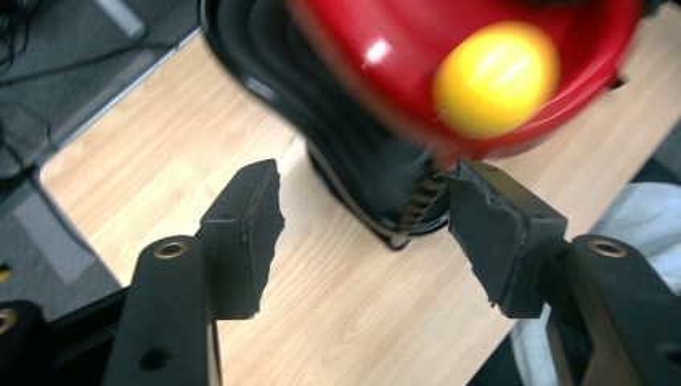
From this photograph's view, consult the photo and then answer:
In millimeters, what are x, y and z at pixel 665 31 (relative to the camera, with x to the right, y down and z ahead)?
(451, -224, 482)

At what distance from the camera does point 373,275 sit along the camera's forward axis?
0.423 metres

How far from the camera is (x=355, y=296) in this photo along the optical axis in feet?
1.372

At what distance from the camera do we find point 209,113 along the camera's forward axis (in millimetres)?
497

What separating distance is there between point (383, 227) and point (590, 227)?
28.0 cm

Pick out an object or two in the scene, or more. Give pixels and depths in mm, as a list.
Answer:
- yellow ball (497,78): 92 mm

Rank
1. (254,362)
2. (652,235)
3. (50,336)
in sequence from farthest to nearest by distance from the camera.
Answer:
(652,235) > (254,362) > (50,336)

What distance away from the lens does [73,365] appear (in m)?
0.063

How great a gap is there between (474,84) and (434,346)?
37.3 cm

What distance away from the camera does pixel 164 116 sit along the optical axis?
1.643ft

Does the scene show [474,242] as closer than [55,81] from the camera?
Yes

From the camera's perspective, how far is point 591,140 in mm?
449

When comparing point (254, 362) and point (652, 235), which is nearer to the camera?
point (254, 362)

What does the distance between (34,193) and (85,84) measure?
0.466m

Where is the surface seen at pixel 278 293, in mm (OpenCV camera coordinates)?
(-76, 122, 425)

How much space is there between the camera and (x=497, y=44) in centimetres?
9.3

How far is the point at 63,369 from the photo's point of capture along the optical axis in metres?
0.062

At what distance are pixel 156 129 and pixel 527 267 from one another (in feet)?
1.732
